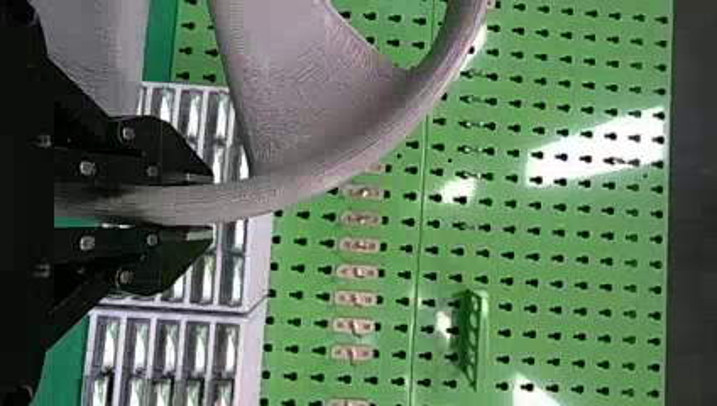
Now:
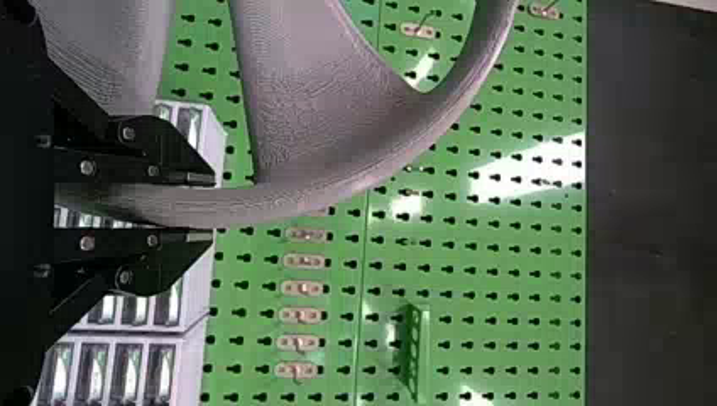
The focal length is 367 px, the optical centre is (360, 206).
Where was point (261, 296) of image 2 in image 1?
[317, 280]
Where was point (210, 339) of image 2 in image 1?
[270, 319]
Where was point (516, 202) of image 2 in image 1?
[585, 183]
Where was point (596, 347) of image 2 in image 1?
[678, 343]
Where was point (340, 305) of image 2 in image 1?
[396, 290]
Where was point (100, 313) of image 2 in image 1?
[172, 292]
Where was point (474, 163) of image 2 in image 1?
[538, 142]
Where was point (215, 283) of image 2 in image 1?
[273, 266]
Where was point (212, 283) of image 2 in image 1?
[270, 266]
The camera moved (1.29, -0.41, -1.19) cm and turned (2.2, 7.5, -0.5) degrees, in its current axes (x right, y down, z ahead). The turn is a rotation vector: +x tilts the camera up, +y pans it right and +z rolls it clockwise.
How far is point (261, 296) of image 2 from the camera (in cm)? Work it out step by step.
Match in image 1: (317, 280)
Lens distortion: small
With the camera's turn undone = (317, 280) rotated by (-2.2, -7.5, 0.5) degrees = (266, 296)
Shift in x = 266 - 261 = 5 px, too small to triangulate
Estimated depth ≈ 66.8 cm
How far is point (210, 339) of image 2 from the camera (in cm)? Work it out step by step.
Match in image 1: (270, 319)
Lens distortion: small
With the camera's turn undone = (270, 319) rotated by (-2.2, -7.5, 0.5) degrees = (214, 339)
Shift in x = 214 - 210 = 4 px, too small to triangulate
Estimated depth ≈ 65.4 cm
